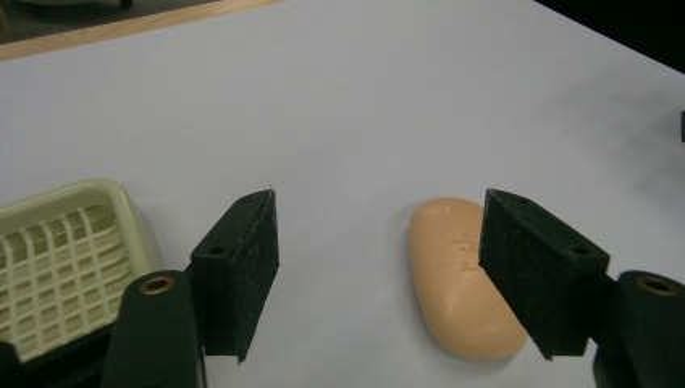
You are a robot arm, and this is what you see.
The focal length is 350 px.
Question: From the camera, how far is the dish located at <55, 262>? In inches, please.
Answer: 6.8 inches

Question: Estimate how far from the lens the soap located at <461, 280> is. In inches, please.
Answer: 6.8 inches

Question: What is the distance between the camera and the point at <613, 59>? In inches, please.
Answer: 14.4 inches

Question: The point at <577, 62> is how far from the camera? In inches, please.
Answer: 14.1 inches

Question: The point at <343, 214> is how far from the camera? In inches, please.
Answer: 8.8 inches

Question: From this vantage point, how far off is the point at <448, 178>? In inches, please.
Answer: 9.8 inches

